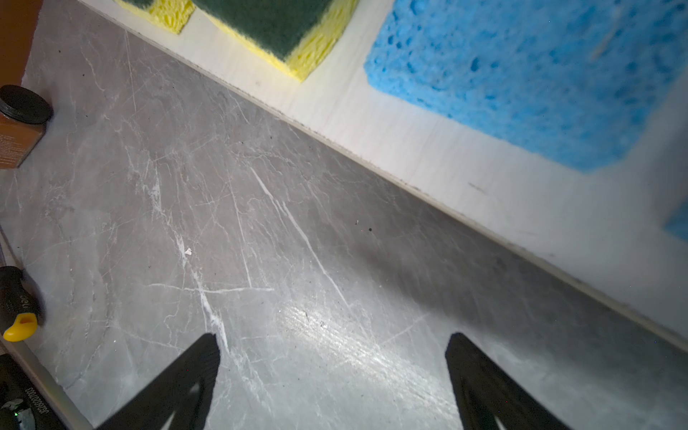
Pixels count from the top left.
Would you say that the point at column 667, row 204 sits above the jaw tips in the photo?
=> Yes.
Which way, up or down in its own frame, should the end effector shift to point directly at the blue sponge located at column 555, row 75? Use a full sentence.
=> For pointing at the blue sponge located at column 555, row 75, the required vertical shift in the tool frame is up.
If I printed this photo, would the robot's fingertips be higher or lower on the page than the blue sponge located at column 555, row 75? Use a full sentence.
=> In the photo, the robot's fingertips appear lower than the blue sponge located at column 555, row 75.
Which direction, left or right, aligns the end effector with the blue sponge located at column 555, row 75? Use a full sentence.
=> The lateral correction needed for the blue sponge located at column 555, row 75 is to the right.
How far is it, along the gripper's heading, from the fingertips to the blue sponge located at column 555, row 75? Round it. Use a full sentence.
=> Along the tool axis, the blue sponge located at column 555, row 75 sits beyond the tool tip by 1 cm.
